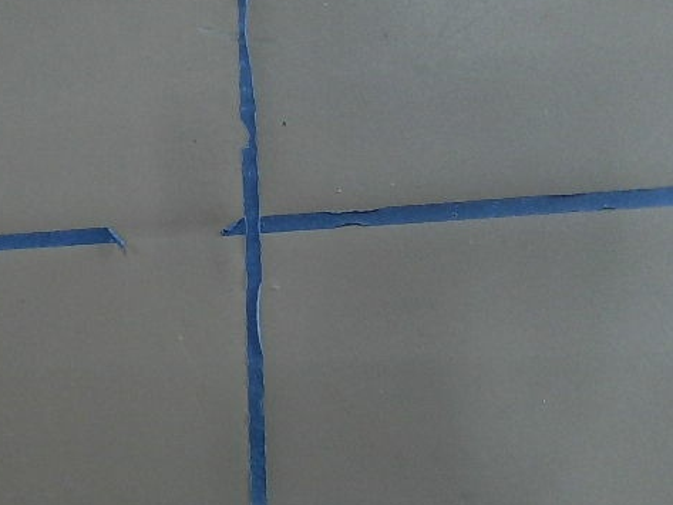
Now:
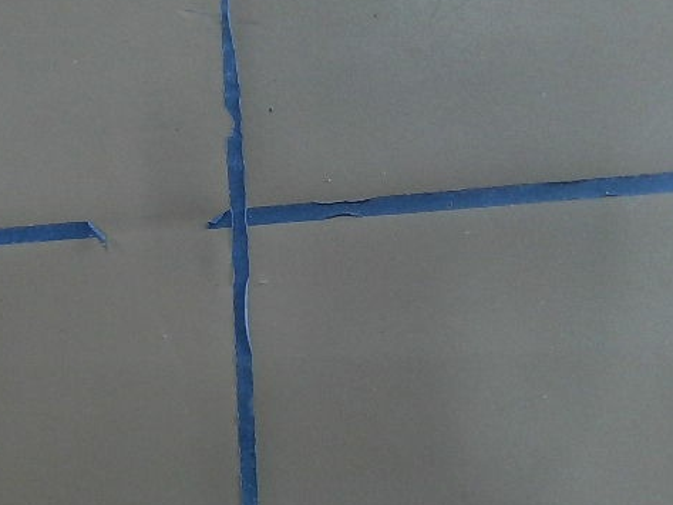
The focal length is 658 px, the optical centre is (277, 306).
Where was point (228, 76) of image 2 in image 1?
[244, 91]
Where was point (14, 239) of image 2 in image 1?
[37, 244]
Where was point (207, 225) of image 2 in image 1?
[221, 232]
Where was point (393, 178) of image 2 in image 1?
[401, 189]
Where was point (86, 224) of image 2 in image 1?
[106, 229]
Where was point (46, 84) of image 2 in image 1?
[70, 96]
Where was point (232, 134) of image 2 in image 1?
[247, 146]
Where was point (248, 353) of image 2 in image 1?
[259, 355]
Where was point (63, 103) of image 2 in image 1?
[86, 114]
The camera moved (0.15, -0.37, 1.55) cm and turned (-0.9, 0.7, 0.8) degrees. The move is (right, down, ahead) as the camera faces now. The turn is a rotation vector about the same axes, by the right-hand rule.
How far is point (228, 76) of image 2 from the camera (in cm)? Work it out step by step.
In image 1: (244, 91)
Lens distortion: small
With the camera's turn undone = (244, 91) rotated by (0.9, -0.7, -0.8) degrees = (233, 80)
Disparity in x = 233 - 228 = 5 px, too small to triangulate
Depth by eye ~ 36.9 cm
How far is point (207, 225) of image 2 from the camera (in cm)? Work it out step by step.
In image 1: (221, 232)
Lens distortion: small
With the camera's turn undone = (221, 232) rotated by (0.9, -0.7, -0.8) degrees = (212, 222)
Disparity in x = 212 - 207 = 5 px, too small to triangulate
Depth by eye ~ 37.1 cm
